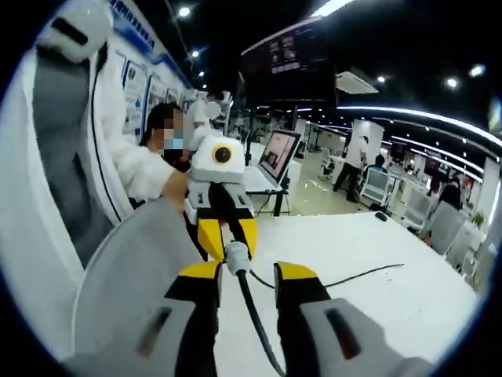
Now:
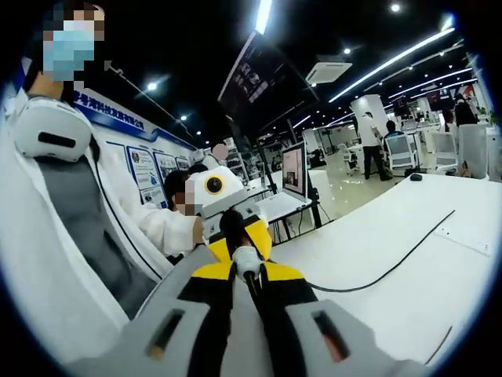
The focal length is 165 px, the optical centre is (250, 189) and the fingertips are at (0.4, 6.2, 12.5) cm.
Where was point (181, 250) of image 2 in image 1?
[145, 196]
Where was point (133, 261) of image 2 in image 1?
[96, 195]
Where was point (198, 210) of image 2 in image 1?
[191, 168]
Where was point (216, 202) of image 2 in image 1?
[212, 170]
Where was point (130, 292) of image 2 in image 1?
[87, 232]
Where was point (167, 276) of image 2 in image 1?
[127, 219]
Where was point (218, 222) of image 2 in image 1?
[206, 193]
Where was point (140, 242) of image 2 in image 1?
[110, 175]
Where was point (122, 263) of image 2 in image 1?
[84, 194]
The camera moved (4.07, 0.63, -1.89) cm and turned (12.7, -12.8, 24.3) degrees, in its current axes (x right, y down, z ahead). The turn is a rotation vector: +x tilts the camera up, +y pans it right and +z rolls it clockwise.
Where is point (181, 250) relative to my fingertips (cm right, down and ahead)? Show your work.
Same point in image 1: (145, 196)
Lens distortion: too large to triangulate
Estimated depth ≈ 32.8 cm
Right of the camera ≈ -15.2 cm
Down from the camera ≈ 13.6 cm
From the fingertips = (right, down, depth) - fingertips = (-15.2, 13.6, 32.8) - (0.4, 6.2, 12.5) = (-15.6, 7.4, 20.3) cm
Between the fingers? no
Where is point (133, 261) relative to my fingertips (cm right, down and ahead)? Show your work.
Same point in image 1: (96, 195)
Lens distortion: too large to triangulate
Estimated depth ≈ 22.2 cm
Right of the camera ≈ -21.0 cm
Down from the camera ≈ 13.1 cm
From the fingertips = (right, down, depth) - fingertips = (-21.0, 13.1, 22.2) - (0.4, 6.2, 12.5) = (-21.4, 6.9, 9.7) cm
Between the fingers? no
